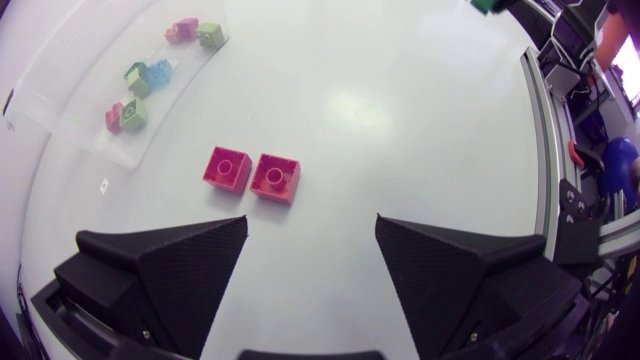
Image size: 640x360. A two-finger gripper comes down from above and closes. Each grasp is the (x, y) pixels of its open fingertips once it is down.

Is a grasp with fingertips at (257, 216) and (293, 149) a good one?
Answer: Yes

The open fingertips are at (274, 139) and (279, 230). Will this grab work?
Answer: Yes

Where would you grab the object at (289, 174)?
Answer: [[269, 222], [286, 145]]

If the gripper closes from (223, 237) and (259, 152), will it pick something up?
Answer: No

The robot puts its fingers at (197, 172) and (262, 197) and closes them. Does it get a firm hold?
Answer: No

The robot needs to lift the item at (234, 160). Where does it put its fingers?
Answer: [[213, 197], [250, 149]]

